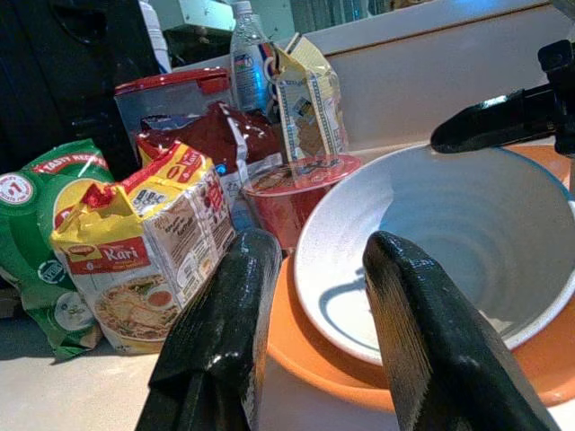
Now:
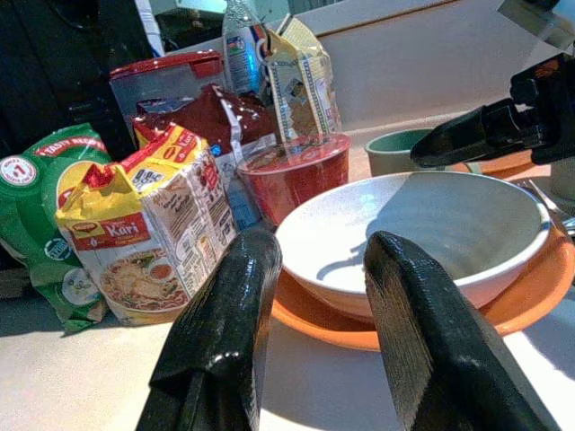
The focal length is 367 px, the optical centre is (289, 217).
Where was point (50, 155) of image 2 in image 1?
[49, 172]
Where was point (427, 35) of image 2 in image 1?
[436, 57]
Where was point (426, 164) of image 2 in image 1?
moved
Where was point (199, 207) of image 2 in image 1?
[202, 230]
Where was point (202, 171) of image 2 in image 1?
[206, 191]
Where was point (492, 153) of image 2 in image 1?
moved
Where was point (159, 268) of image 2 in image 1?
[158, 294]
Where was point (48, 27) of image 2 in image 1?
[54, 41]
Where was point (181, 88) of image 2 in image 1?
[186, 105]
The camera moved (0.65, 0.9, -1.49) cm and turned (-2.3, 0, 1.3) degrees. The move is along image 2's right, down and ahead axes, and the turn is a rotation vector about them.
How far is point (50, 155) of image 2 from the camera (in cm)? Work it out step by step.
Match in image 1: (49, 172)
Lens distortion: small
Corrected for the turn = (49, 172) rotated by (2.3, 0, -1.3) degrees = (47, 162)
Parallax in y = 162 − 155 = 7 px, too small to triangulate
Estimated depth ≈ 32.9 cm
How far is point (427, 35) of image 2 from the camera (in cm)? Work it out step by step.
Match in image 1: (436, 57)
Lens distortion: small
Corrected for the turn = (436, 57) rotated by (2.3, 0, -1.3) degrees = (435, 36)
Parallax in x = 435 − 427 = 8 px, too small to triangulate
Estimated depth ≈ 55.3 cm
